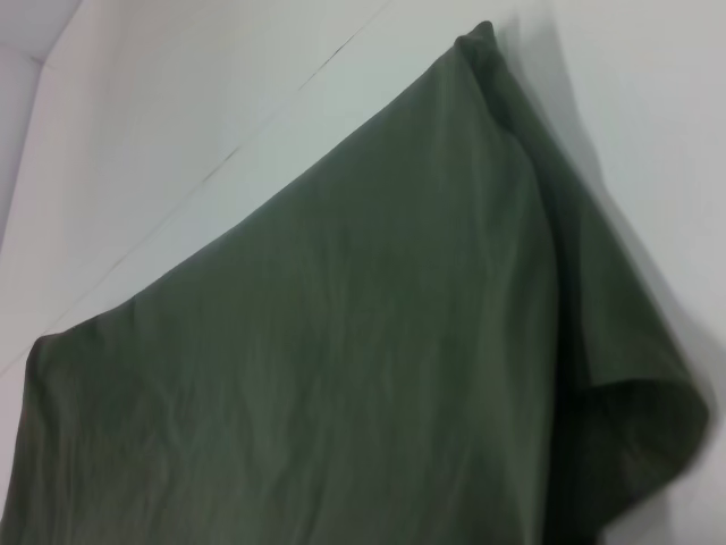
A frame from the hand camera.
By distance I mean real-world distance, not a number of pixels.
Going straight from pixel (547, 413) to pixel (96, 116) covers 28 inches.
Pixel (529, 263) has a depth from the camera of 9 inches.
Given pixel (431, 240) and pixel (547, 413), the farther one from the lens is pixel (431, 240).
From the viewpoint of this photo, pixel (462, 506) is 9 inches away.
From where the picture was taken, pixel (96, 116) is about 31 inches away.
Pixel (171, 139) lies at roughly 23 inches from the camera.
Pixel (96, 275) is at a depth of 24 inches.
